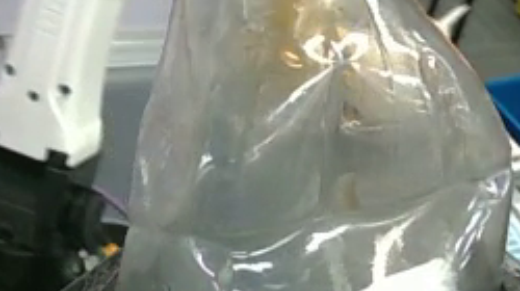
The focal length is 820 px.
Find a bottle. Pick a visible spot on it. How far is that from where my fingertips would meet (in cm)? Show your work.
Where the fingertips would meet: at (309, 266), depth ≈ 14.9 cm
Bottle: at (308, 283), depth ≈ 10.1 cm
Forward = object depth - fingertip depth = 10.1 - 14.9 = -4.8 cm
Right of the fingertips ≈ 0.0 cm
Down from the fingertips ≈ -0.4 cm
Total distance = sqrt(forward^2 + right^2 + down^2) = sqrt((-4.8)^2 + 0.0^2 + (-0.4)^2) = 4.8 cm
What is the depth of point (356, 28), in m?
0.106
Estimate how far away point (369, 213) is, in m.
0.104
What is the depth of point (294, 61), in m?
0.103
